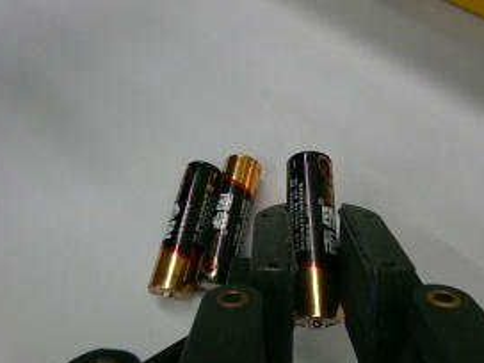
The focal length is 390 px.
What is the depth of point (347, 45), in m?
0.182
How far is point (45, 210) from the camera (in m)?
0.155
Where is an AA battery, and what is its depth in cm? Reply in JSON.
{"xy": [241, 178], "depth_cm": 13.7}
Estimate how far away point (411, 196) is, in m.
0.141
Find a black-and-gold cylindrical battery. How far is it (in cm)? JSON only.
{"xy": [187, 228], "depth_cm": 12.9}
